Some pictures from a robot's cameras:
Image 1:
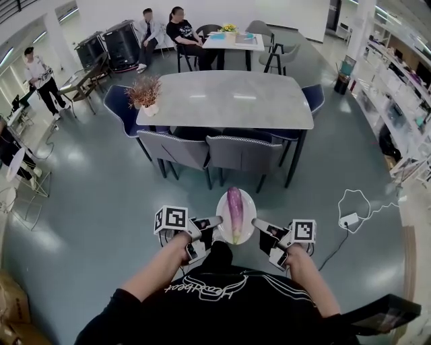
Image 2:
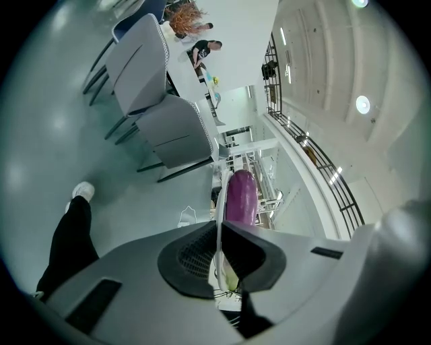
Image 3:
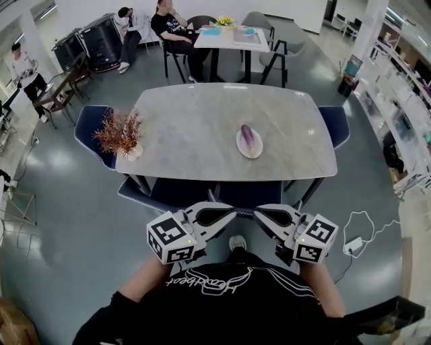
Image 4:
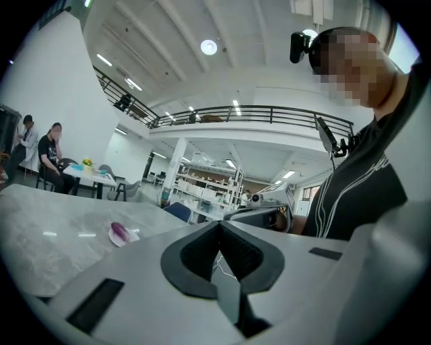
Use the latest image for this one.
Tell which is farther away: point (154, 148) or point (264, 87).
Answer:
That's point (154, 148).
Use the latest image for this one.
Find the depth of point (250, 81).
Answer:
I'd estimate 11.0 feet.
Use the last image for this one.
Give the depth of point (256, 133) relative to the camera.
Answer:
It's about 8.1 feet away.
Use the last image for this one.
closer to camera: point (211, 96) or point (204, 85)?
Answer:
Point (204, 85) is in front.
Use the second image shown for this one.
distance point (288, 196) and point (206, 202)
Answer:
Best guess: 10.0 feet.
